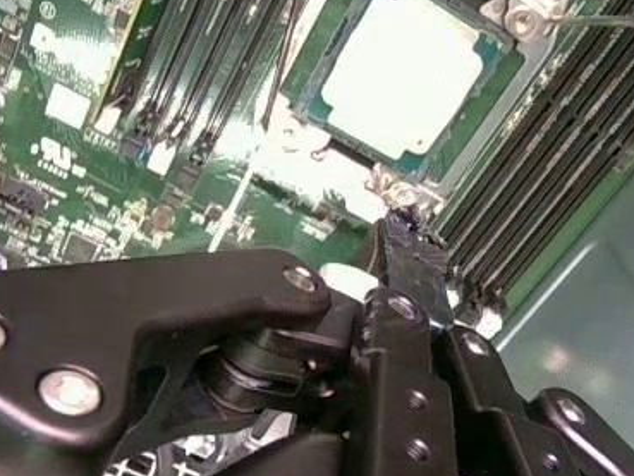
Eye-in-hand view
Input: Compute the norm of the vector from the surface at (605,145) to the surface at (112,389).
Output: 21.1 cm.
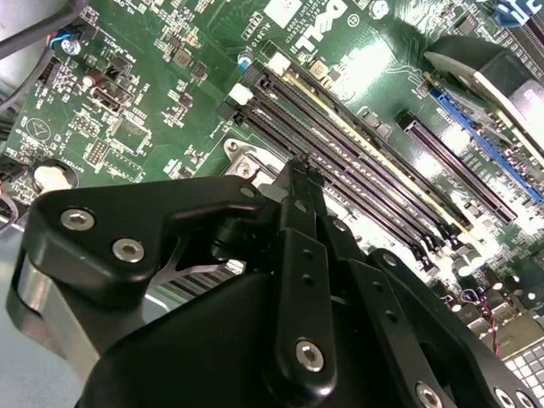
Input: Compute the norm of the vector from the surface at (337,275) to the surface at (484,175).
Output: 13.9 cm.
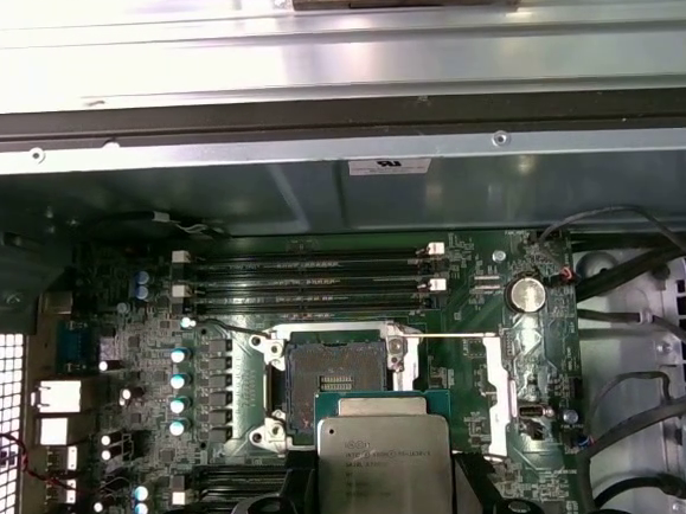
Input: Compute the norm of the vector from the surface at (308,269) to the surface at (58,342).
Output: 15.1 cm.
